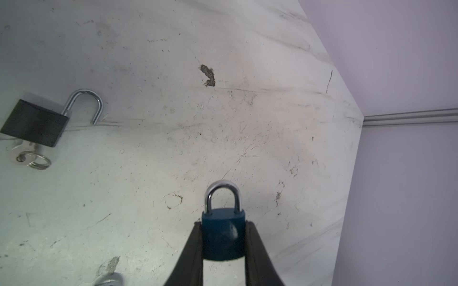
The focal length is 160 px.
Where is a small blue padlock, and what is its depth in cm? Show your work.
Location: (223, 222)
Edges: (201, 220), (245, 220)
Apparent size = 245 - 201 = 44 px
True size: about 2.3 cm
Distance from the camera = focal length * true size / apparent size = 160 * 2.3 / 44 = 8.4 cm
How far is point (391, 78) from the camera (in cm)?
44.7
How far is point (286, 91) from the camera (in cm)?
33.8
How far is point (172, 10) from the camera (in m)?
0.206
